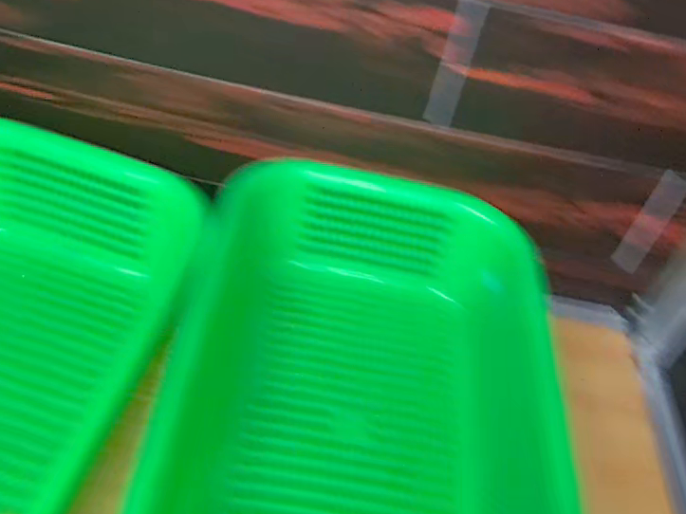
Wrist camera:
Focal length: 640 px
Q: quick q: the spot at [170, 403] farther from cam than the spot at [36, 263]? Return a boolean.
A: False
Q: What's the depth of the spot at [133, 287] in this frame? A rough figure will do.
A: ~56cm.
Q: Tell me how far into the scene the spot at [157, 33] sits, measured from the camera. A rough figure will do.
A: ~51cm.
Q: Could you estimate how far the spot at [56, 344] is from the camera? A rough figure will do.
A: ~51cm.
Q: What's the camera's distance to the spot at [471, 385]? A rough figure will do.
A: ~55cm.
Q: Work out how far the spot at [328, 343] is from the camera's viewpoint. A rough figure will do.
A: ~56cm.
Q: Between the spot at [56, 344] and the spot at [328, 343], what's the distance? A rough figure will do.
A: ~22cm.
